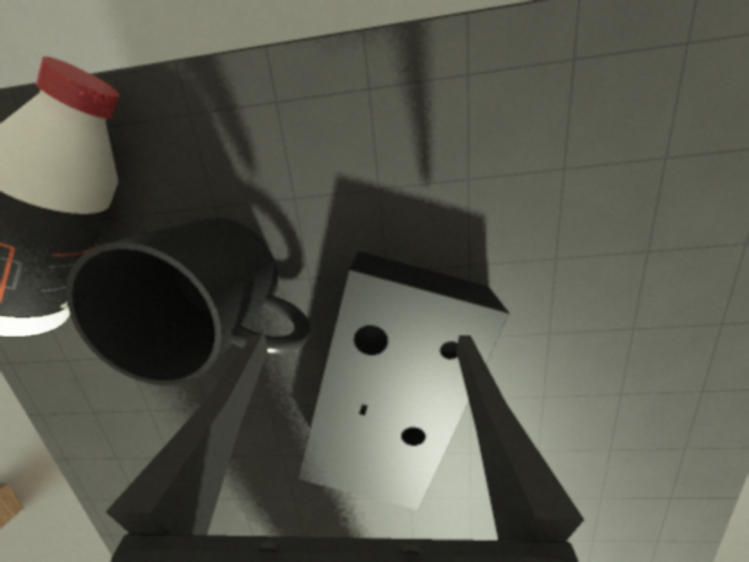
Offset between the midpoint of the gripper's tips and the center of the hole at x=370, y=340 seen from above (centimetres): 1.6 centimeters
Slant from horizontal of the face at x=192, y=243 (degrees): 90 degrees
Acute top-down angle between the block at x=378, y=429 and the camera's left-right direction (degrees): 75 degrees
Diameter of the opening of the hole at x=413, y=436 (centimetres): 1.7 centimeters
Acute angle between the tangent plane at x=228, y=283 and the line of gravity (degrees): 0 degrees
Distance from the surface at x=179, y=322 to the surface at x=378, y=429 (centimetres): 15.3 centimeters
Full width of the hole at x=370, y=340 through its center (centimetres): 2.1 centimeters
